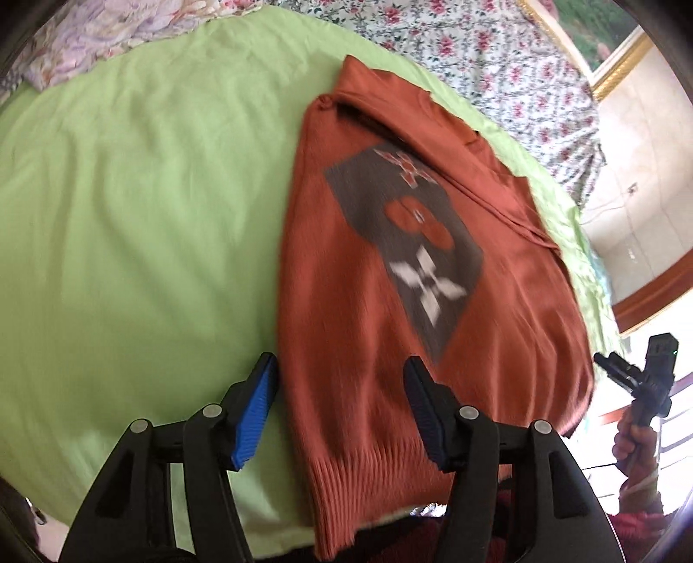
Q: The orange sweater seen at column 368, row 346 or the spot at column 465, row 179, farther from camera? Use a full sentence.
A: Measured from the camera, the farther of the orange sweater seen at column 368, row 346 and the spot at column 465, row 179 is the spot at column 465, row 179.
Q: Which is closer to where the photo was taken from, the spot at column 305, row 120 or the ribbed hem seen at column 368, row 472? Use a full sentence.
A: Out of the spot at column 305, row 120 and the ribbed hem seen at column 368, row 472, closest to the camera is the ribbed hem seen at column 368, row 472.
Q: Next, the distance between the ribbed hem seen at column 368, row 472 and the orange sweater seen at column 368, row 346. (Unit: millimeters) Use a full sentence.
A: The direct distance between the ribbed hem seen at column 368, row 472 and the orange sweater seen at column 368, row 346 works out to 69 millimetres.
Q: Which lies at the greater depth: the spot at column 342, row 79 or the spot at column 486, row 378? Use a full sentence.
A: Given the spot at column 342, row 79 and the spot at column 486, row 378, the farther one from the lens is the spot at column 342, row 79.
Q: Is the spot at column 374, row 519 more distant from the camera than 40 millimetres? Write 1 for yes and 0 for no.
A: 1
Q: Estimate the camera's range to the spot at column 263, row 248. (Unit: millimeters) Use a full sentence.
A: The depth at the spot at column 263, row 248 is 157 millimetres.
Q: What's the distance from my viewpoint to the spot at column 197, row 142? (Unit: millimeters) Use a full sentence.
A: The depth at the spot at column 197, row 142 is 165 millimetres.
